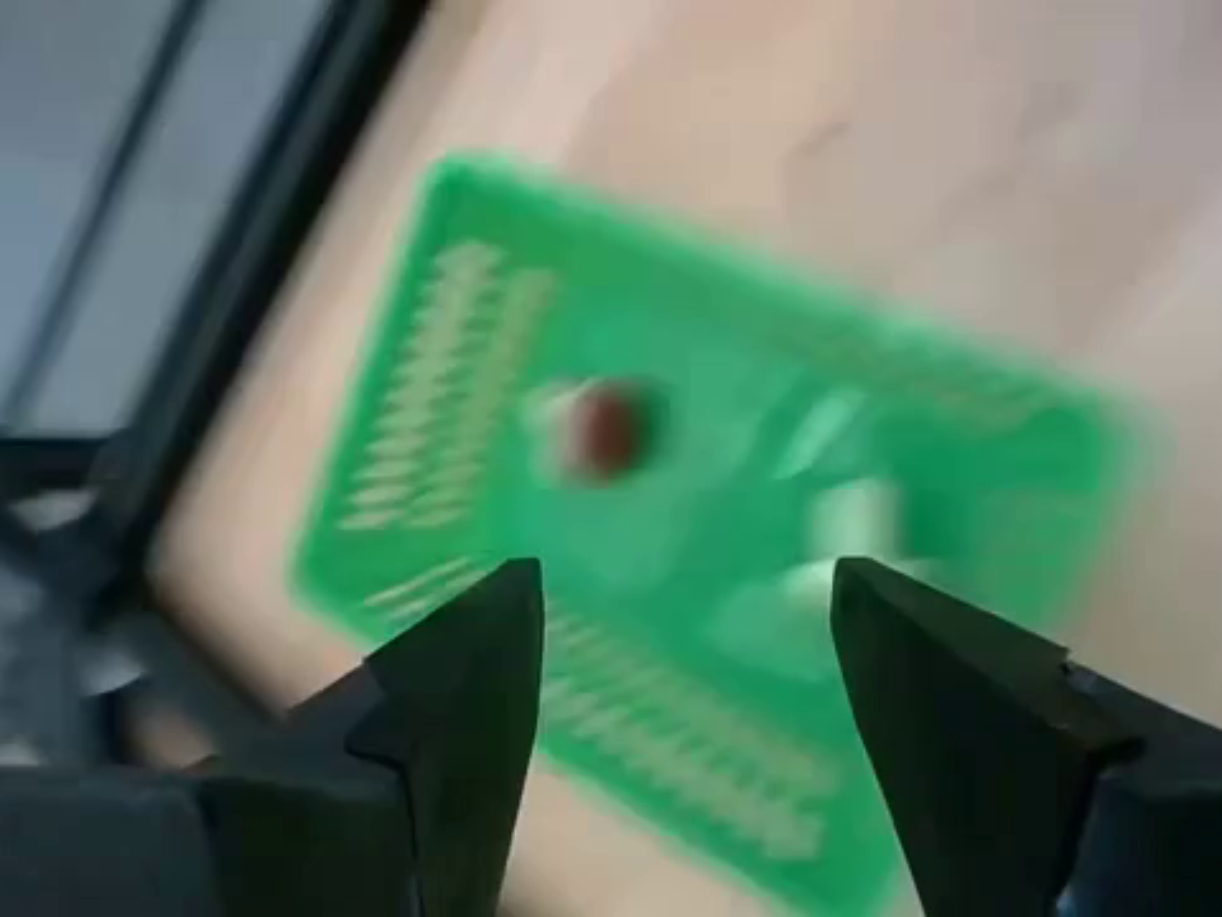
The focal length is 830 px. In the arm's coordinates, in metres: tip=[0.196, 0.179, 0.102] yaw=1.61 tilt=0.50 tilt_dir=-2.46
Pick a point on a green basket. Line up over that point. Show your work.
Green basket: pixel (556, 510)
Spot straight below the gripper: (787, 557)
Gap right in the picture ~ -0.065 m
Gap up in the picture ~ 0.013 m
Picture right, in the arm's axes = (cos(yaw), sin(yaw)) = (cos(1.61), sin(1.61)) = (-0.039, 0.999)
Picture up, in the arm's axes = (-sin(yaw), cos(yaw)) = (-0.999, -0.039)
Move = gap right * picture right + gap up * picture up = -0.065 * (-0.039, 0.999) + 0.013 * (-0.999, -0.039) = (-0.010, -0.065) m
Goal = tip + move = (0.196, 0.179) + (-0.010, -0.065) = (0.186, 0.114) m
Length of the move = sqrt((-0.010)**2 + (-0.065)**2) = 0.066 m
Lined up already (within 0.02 m)? 0.066 >= 0.02, so no
